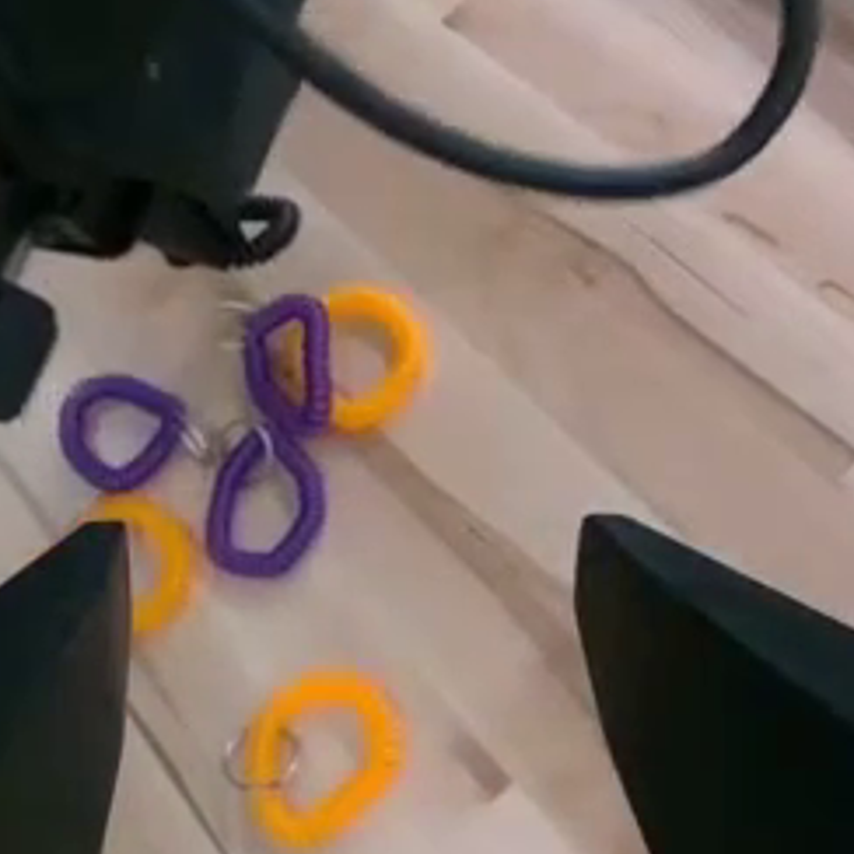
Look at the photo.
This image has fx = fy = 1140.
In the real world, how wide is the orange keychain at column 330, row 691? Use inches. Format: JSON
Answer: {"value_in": 2}
